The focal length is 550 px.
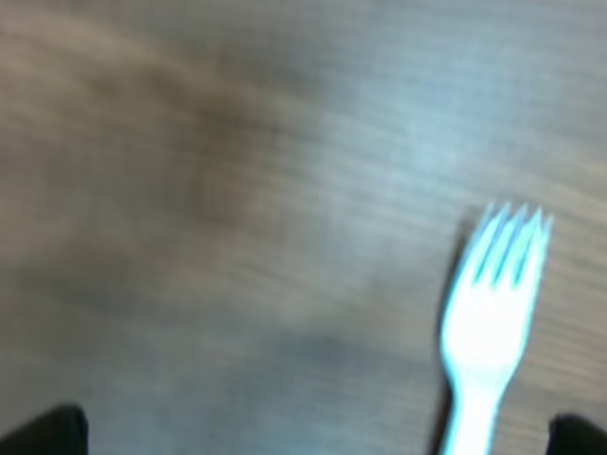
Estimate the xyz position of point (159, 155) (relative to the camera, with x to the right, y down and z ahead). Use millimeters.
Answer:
(-42, -21, 160)

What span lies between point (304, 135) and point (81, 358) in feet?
0.312

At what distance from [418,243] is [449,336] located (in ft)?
0.099

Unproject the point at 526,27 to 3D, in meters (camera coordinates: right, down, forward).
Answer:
(0.066, -0.059, 0.159)

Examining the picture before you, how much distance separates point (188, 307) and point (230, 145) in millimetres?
50

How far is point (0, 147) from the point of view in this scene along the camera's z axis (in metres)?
0.158

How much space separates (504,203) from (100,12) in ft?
0.425

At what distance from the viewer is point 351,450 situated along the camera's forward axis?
0.572 ft

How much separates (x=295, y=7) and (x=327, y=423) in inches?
4.97

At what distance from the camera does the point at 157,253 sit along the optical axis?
0.164m

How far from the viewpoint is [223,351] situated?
168 mm

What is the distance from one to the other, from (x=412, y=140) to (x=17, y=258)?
12.1 centimetres

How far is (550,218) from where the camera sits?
167 millimetres

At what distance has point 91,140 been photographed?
6.25 inches

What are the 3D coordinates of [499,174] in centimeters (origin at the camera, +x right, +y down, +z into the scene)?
(5.9, -1.6, 16.4)

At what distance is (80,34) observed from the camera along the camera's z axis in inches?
6.10

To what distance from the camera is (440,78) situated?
160 mm

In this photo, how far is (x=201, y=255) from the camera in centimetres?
16.4
